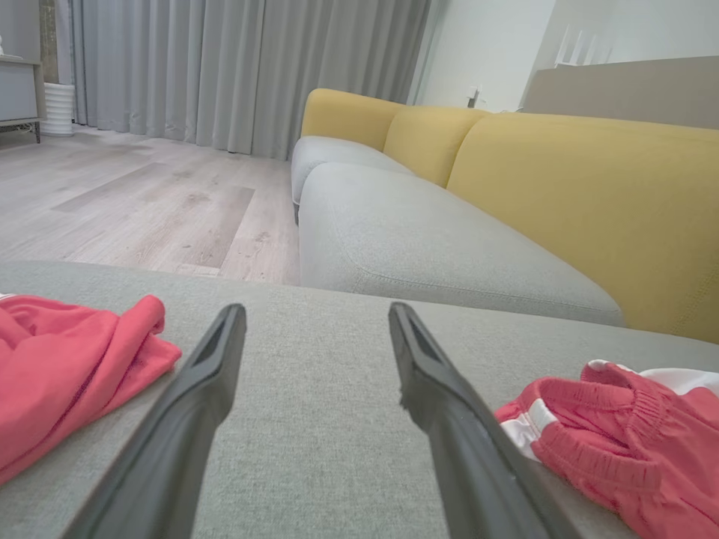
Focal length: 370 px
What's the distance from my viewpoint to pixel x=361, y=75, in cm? 345.9 cm.
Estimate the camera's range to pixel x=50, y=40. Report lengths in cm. 235.0 cm.
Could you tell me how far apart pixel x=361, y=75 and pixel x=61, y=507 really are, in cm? 382.7 cm.
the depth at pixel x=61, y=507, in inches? 5.4 in.
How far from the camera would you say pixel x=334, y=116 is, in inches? 106.6 in.
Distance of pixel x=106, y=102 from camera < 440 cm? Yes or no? Yes.
